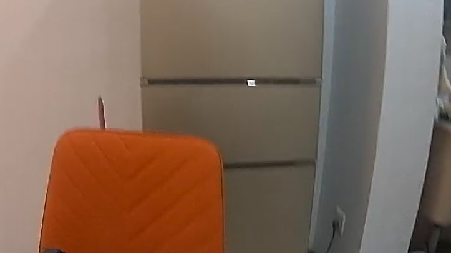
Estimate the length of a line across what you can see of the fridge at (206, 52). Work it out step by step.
Actual size ≈ 50.2 cm
Edges: (141, 51), (321, 56)
Apparent size = sqrt((321 - 141)^2 + (56 - 51)^2) = 180 px
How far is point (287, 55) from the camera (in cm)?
104.3
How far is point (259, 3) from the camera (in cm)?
99.5
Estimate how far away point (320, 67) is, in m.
1.07
